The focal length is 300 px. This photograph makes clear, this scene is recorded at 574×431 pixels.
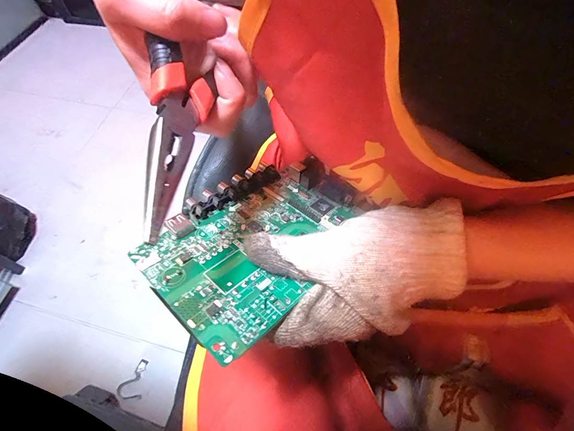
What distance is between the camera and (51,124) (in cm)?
131.3

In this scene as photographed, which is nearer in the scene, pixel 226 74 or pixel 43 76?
pixel 226 74

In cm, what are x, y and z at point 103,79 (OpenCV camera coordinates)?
(-100.6, -74.5, 165.3)

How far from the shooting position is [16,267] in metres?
0.895

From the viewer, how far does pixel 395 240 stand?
162 millimetres

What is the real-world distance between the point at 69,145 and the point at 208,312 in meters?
1.421

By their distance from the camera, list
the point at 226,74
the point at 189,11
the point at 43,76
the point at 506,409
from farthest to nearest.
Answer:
the point at 43,76 > the point at 506,409 > the point at 226,74 > the point at 189,11

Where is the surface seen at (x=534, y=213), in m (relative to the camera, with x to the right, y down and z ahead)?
(0.133, -0.001, 0.162)

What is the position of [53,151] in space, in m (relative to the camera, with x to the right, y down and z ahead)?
(-0.935, -0.256, 1.207)

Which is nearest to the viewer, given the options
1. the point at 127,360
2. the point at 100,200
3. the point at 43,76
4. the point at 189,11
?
the point at 189,11

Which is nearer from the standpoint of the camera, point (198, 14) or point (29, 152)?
point (198, 14)

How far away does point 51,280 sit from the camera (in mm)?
888

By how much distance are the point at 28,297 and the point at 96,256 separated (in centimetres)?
19.4

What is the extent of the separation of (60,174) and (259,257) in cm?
129.2

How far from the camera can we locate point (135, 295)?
2.897ft

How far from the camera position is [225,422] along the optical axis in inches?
8.41

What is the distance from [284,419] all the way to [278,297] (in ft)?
0.365

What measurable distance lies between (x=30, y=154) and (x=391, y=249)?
1.485 m

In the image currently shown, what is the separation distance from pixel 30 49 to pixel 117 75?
394mm

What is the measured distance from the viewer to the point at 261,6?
4.94 inches

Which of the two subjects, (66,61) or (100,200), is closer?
(100,200)

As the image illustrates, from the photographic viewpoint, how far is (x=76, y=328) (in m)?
0.818

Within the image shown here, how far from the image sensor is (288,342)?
0.522 ft
